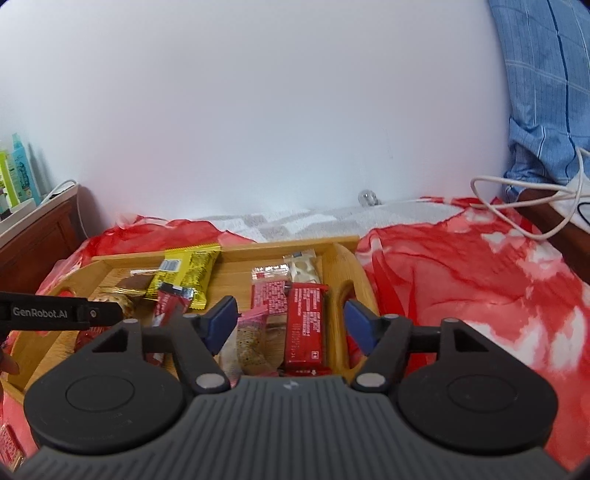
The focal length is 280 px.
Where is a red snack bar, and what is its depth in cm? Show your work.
Location: (304, 342)
Endpoints: (286, 327), (322, 329)
Size in pixels = √((322 − 286)² + (329 − 327)²) = 36 px
Actual size ≈ 2.5 cm
Depth = focal length × actual size ÷ size in pixels = 280 × 2.5 ÷ 36 = 19.4 cm
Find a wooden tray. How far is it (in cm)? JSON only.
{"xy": [230, 267], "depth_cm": 30.1}
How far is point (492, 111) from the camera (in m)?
0.39
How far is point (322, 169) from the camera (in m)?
0.49
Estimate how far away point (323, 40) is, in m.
0.37
